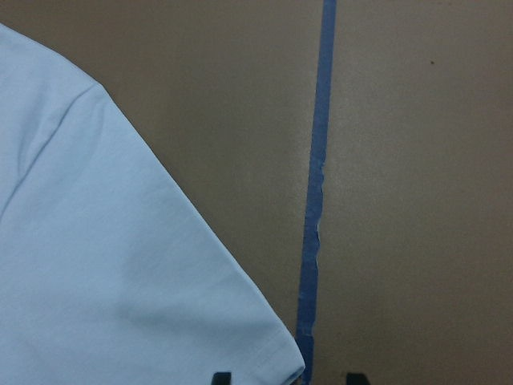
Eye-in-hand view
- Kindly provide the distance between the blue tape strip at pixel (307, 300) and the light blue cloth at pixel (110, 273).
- Approximately 11.6 cm.
